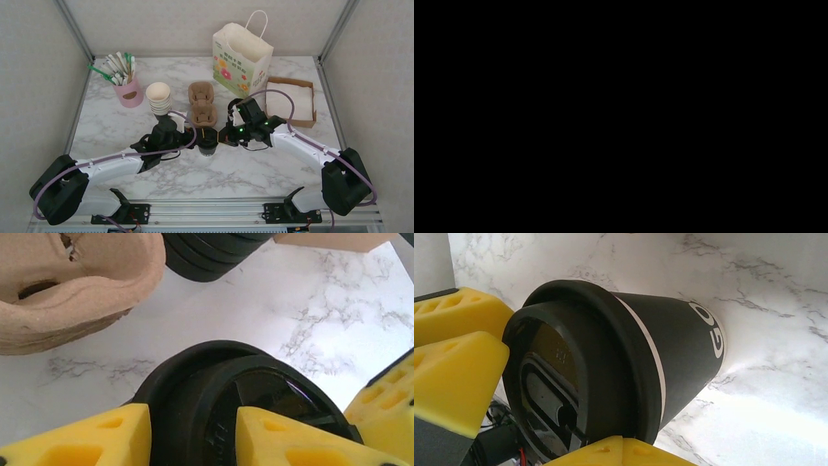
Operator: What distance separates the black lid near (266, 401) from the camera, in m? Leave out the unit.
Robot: 0.113
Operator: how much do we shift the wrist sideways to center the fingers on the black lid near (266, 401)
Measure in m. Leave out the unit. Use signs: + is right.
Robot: 0.022
